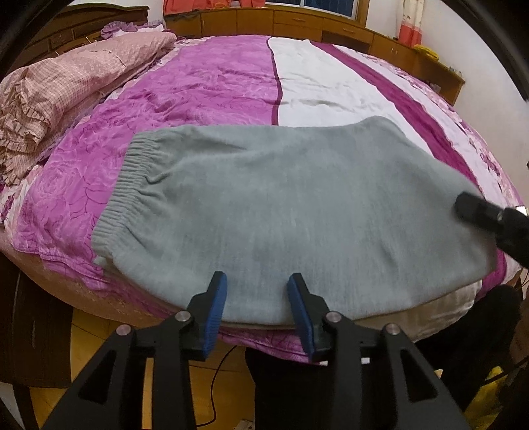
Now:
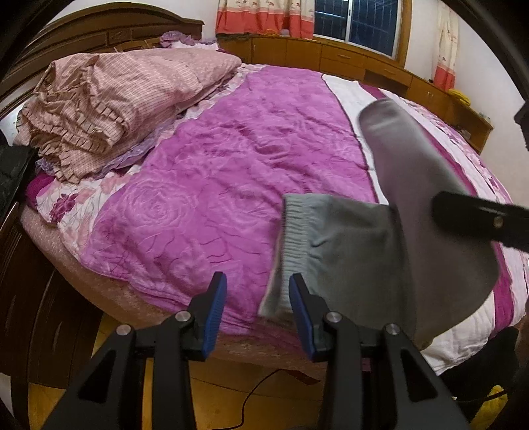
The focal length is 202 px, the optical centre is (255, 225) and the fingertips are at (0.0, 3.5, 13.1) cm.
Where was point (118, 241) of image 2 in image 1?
[31, 220]
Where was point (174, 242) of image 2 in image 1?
[56, 208]
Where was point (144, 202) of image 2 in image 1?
[45, 181]
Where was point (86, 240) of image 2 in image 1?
[16, 227]
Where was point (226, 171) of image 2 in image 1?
[118, 136]
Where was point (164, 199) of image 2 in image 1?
[61, 175]
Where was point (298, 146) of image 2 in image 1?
[190, 95]
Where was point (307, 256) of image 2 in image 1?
[137, 193]
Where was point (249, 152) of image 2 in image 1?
[145, 114]
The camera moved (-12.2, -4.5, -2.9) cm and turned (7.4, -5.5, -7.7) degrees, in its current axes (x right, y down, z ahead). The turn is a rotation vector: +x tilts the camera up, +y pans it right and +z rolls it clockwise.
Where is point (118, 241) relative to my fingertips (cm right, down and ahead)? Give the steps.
Same point in image 1: (31, 220)
Lens distortion: too large to triangulate
Depth by eye ≈ 19.5 cm
Right of the camera ≈ -15.8 cm
Down from the camera ≈ 1.8 cm
Offset = (right, down, depth) - fingertips = (-15.8, 1.8, 19.5) - (0.0, 3.5, 13.1) = (-15.8, -1.7, 6.4) cm
Between the fingers? no
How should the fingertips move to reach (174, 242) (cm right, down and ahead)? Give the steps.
Same point in image 1: (56, 208)
Lens distortion: too large to triangulate
Depth by eye ≈ 19.5 cm
Right of the camera ≈ -8.3 cm
Down from the camera ≈ 1.7 cm
Offset = (right, down, depth) - fingertips = (-8.3, 1.7, 19.5) - (0.0, 3.5, 13.1) = (-8.3, -1.8, 6.4) cm
Between the fingers? no
